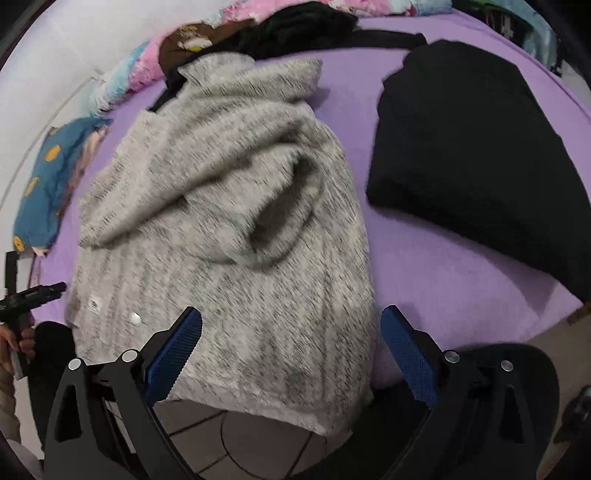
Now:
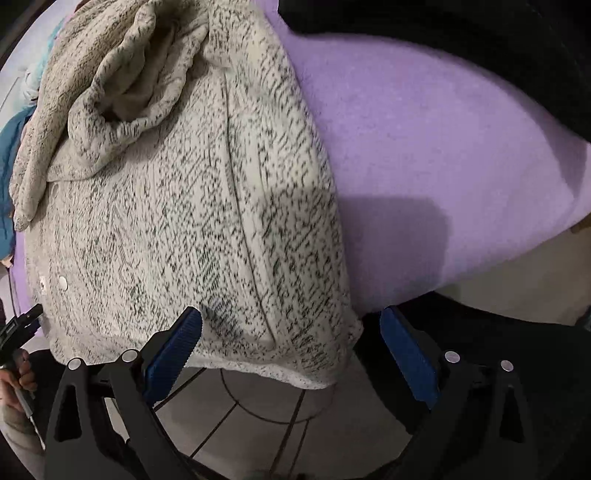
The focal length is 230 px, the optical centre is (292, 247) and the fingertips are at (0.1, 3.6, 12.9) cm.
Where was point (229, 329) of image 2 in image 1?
[297, 388]
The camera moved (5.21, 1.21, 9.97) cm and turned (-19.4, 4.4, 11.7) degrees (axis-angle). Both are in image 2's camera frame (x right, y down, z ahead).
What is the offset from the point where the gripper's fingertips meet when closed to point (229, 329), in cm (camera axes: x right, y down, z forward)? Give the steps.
Match in image 1: (297, 388)
Lens distortion: too large to triangulate
Estimated depth ≈ 10.9 cm
Right of the camera ≈ -3.3 cm
Down from the camera ≈ 4.2 cm
From the fingertips = (right, down, depth) − fingertips = (-3.3, 4.2, 10.9) − (0.1, 3.6, 12.9) = (-3.4, 0.6, -2.0) cm
Is that point where the fingertips would close? maybe
